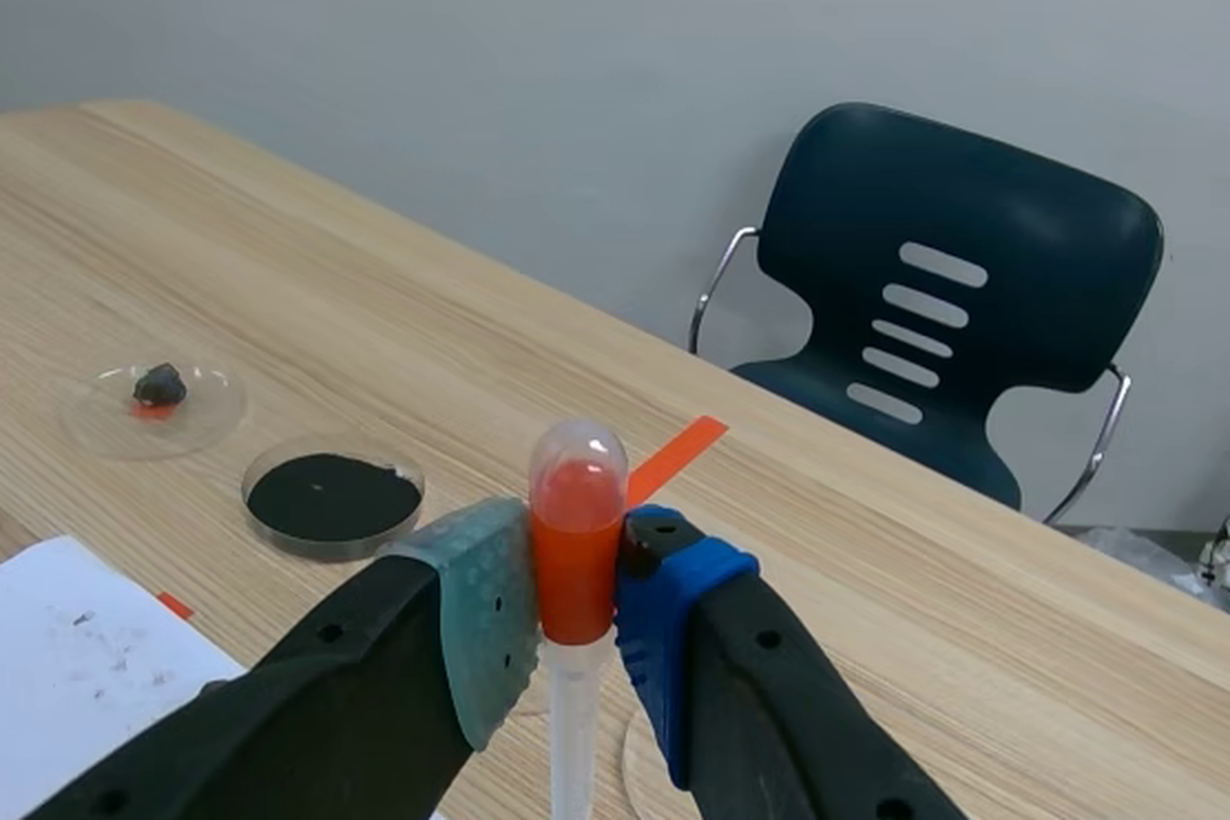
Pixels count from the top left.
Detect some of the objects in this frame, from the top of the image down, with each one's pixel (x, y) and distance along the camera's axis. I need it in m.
dark green plastic chair: [941, 270], 1.057 m
dark brown rock: [162, 385], 0.462 m
clear petri dish: [100, 412], 0.460 m
petri dish with black powder: [319, 498], 0.441 m
blue plastic object: [651, 613], 0.103 m
blue plastic object: [490, 631], 0.108 m

